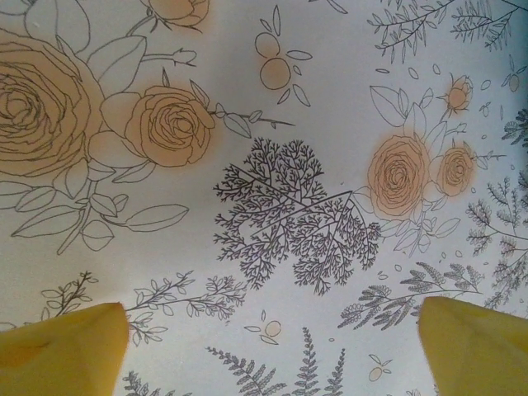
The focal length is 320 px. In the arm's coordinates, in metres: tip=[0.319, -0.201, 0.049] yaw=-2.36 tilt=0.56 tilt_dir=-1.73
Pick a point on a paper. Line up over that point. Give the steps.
Paper: at (265, 175)
Going straight down, the gripper lands at: (232, 278)
Offset right in the image ≈ 0.014 m
Offset up in the image ≈ 0.038 m
Image right, in the arm's axes = (cos(yaw), sin(yaw)) = (cos(-2.36), sin(-2.36)) = (-0.710, -0.704)
Image up, in the arm's axes = (-sin(yaw), cos(yaw)) = (0.704, -0.710)
Move = offset right · image right + offset up · image up = 0.014 · (-0.710, -0.704) + 0.038 · (0.704, -0.710) = (0.017, -0.037) m
New position = tip + move = (0.319, -0.201) + (0.017, -0.037) = (0.336, -0.238) m
Length of the move = √(0.017² + (-0.037)²) = 0.041 m
Lined up before moving (within 0.02 m)? 0.041 ≥ 0.02, so no
